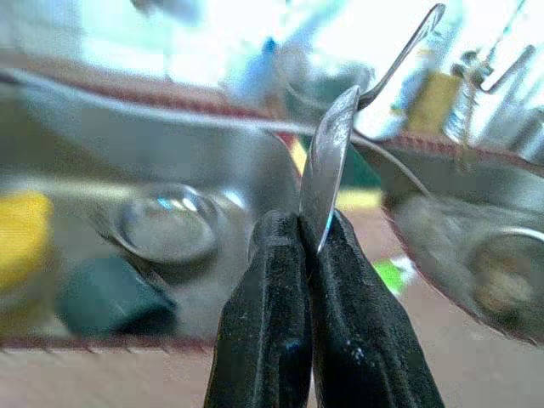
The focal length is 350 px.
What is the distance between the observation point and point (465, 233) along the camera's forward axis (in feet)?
1.731

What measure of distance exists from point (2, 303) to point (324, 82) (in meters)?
0.409

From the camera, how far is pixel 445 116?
22.12 inches

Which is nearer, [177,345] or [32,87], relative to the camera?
[177,345]

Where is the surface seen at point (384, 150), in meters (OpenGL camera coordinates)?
(0.156, 0.075, -0.487)

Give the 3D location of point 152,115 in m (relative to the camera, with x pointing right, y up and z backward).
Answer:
(-0.149, 0.108, -0.423)

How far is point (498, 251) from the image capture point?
1.746ft

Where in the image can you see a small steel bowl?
(166, 224)

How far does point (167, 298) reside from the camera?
0.386m

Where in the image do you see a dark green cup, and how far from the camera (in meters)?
[110, 297], 0.310 meters

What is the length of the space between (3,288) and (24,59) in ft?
0.928

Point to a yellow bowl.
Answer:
[20,234]

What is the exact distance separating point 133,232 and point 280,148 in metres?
0.218

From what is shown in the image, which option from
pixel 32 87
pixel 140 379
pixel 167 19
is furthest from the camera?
pixel 167 19

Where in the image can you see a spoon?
(326, 170)

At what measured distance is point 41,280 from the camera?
14.29 inches

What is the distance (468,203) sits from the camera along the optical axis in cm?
58.7

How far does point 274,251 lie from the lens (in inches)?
2.82

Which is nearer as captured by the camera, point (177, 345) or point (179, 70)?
point (177, 345)

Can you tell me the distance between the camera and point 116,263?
13.55 inches

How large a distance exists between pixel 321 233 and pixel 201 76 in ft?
1.537
